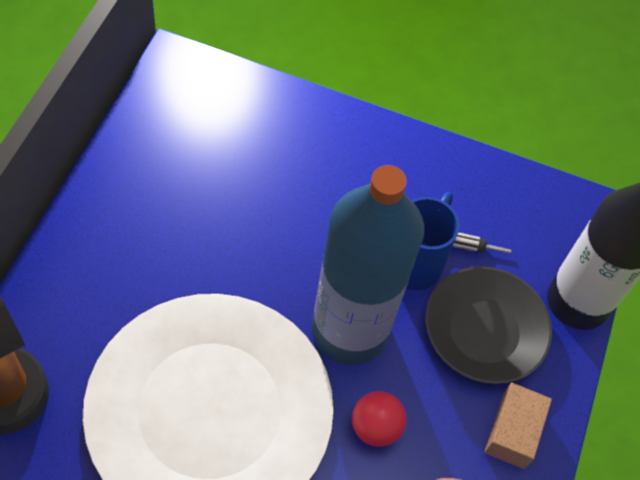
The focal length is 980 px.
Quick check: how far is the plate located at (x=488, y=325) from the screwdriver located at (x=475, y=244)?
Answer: ~10.0 centimeters
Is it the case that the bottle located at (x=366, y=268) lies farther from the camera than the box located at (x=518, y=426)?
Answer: no
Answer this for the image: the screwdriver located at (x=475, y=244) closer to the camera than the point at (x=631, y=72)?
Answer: yes
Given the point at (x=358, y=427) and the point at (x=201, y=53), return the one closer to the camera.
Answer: the point at (x=358, y=427)
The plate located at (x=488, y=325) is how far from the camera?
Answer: ~111.8 centimeters
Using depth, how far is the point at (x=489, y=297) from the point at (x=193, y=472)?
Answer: ~39.1 centimeters
